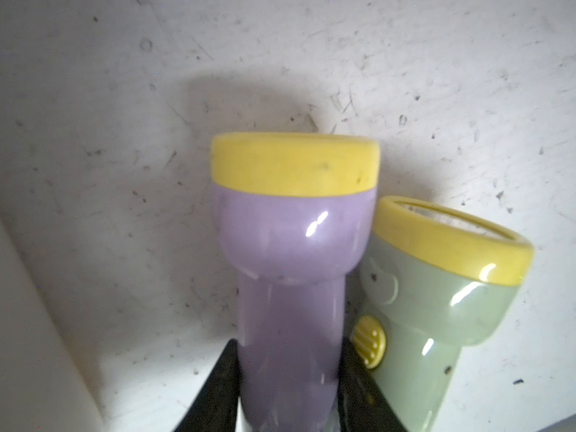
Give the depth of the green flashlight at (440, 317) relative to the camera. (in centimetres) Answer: 7.0
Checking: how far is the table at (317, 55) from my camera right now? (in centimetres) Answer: 8.4
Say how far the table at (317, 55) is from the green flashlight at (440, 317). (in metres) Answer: 0.088
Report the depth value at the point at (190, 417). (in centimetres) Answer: 6.2
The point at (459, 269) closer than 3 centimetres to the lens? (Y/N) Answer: N
